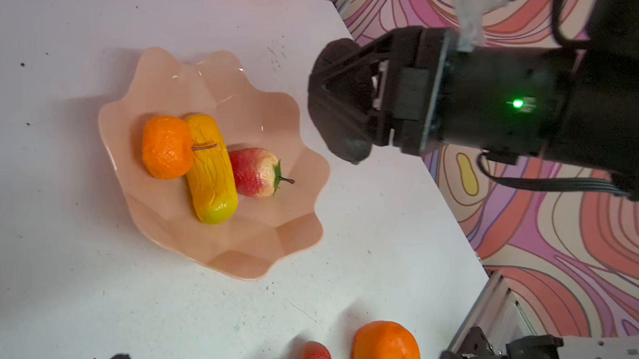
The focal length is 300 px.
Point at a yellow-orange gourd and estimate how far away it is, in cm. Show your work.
Pixel: (211, 176)
Edge pixels: (195, 114), (220, 222)
Size in the image = √((220 − 195)² + (222 − 114)²) = 111 px
Actual size ≈ 11.5 cm
Distance = focal length × actual size ÷ size in the image = 300 × 11.5 ÷ 111 = 31.1 cm
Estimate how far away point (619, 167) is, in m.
0.162
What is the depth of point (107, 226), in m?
0.283
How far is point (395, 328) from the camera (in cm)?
35.3
